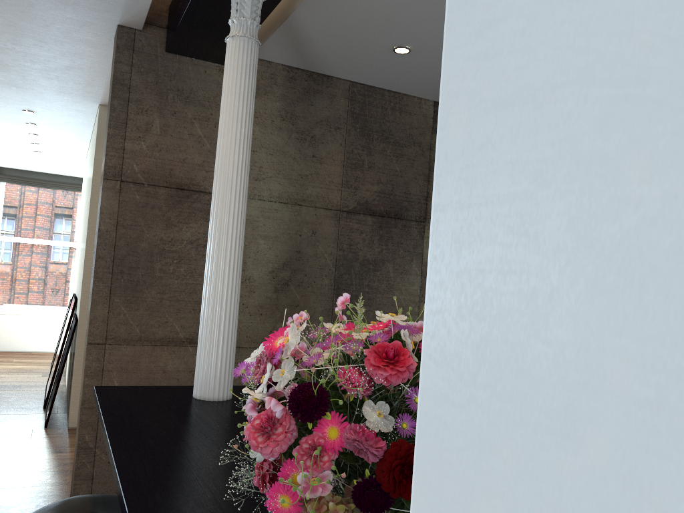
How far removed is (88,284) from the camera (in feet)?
18.0

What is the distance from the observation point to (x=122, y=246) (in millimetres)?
3670

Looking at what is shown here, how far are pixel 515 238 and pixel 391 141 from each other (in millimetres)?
4315

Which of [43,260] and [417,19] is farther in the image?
[43,260]

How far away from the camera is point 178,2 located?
3434mm

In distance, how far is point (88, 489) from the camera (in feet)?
11.7

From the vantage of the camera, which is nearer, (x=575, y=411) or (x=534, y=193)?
(x=575, y=411)

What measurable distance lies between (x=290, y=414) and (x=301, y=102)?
3361 mm

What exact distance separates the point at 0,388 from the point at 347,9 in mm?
6073

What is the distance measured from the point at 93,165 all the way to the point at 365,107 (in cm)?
278

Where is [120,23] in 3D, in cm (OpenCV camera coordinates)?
(-136, -144, 364)

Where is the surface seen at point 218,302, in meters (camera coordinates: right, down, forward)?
(-0.56, 0.21, 2.67)

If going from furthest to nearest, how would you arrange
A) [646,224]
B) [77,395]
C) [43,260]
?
[43,260] > [77,395] > [646,224]

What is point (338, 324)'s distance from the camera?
1227 millimetres

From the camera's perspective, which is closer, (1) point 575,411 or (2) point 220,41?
(1) point 575,411

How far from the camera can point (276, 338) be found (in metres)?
1.21

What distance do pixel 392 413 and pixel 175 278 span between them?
2.94 meters

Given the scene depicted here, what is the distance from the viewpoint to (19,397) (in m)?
6.44

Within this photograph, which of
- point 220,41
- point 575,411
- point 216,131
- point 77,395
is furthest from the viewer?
point 77,395

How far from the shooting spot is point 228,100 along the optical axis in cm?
273

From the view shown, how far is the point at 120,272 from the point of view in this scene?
12.0 feet

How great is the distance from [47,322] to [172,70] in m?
7.44

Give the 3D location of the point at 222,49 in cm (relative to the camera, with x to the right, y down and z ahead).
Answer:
(-74, -129, 367)
